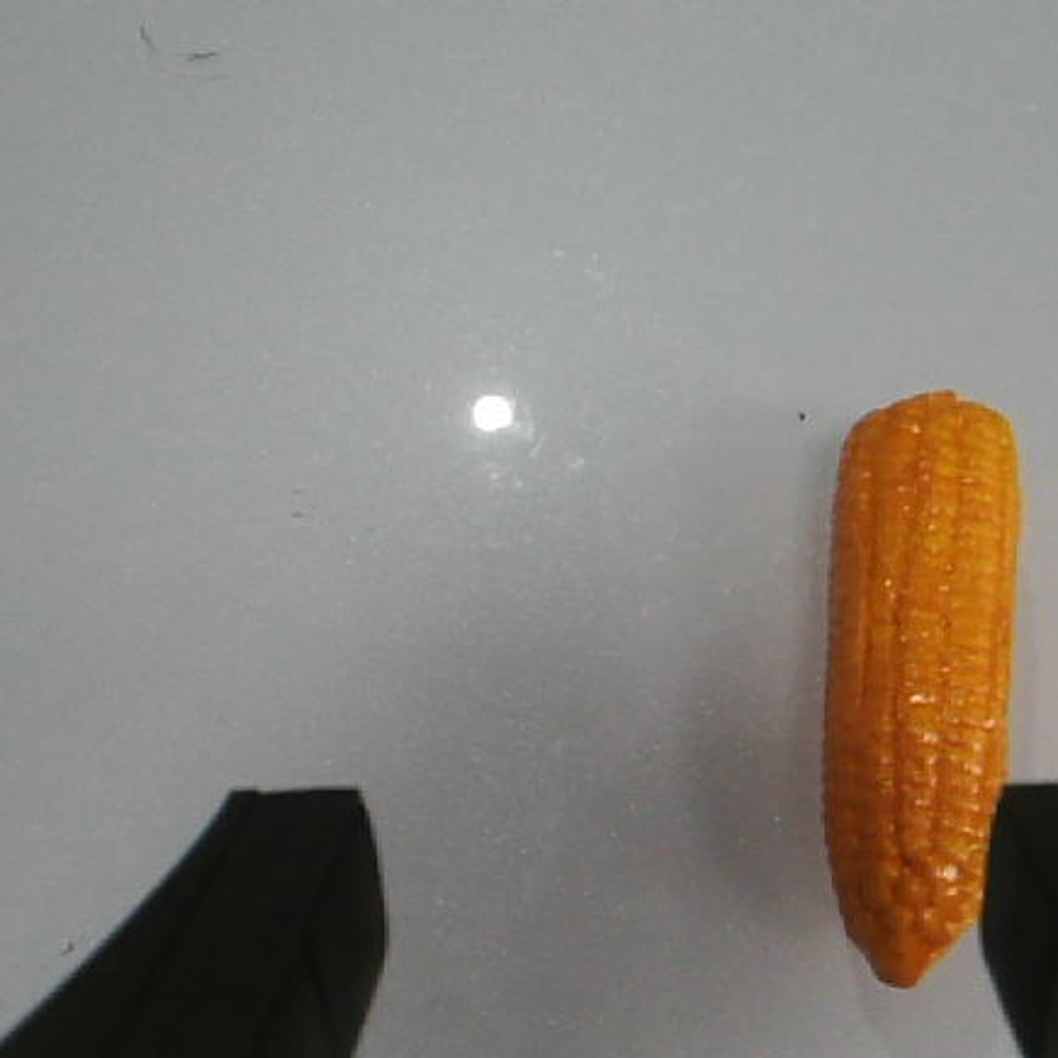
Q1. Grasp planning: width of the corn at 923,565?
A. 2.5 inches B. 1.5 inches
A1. B

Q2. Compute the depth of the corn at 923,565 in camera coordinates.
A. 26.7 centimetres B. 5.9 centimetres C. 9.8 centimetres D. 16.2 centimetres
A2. A

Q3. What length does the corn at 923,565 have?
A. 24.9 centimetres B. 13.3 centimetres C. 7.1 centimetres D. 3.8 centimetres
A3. B

